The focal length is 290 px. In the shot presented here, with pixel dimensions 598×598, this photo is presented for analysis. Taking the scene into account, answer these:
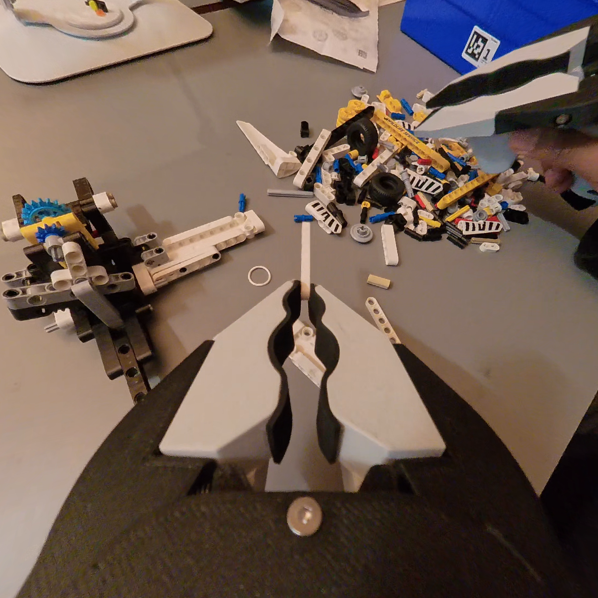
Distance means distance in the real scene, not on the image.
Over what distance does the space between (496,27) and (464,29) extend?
43mm

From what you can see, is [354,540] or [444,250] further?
[444,250]

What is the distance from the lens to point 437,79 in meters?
0.386

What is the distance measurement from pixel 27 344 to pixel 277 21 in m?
0.416

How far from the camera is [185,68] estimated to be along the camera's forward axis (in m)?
0.345

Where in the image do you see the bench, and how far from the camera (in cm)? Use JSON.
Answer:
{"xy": [149, 146], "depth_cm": 27.8}

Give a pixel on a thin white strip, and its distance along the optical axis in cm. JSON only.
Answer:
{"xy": [305, 253], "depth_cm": 15.6}

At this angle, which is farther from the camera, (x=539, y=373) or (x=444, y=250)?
(x=444, y=250)

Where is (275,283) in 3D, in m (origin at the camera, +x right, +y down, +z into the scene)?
(-0.016, -0.010, 0.219)

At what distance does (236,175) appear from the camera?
0.886ft

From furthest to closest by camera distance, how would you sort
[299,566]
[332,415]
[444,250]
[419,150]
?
[419,150]
[444,250]
[332,415]
[299,566]

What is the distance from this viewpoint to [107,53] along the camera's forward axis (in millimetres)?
335

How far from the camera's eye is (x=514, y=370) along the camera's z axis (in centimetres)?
19.9

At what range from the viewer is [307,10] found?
0.386 meters

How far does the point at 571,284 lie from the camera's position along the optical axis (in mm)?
240

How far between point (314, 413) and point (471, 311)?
5.67 inches

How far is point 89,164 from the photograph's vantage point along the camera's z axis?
10.28 inches

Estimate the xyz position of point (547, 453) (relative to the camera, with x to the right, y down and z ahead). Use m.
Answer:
(0.157, 0.098, 0.172)

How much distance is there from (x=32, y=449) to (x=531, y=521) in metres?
0.214
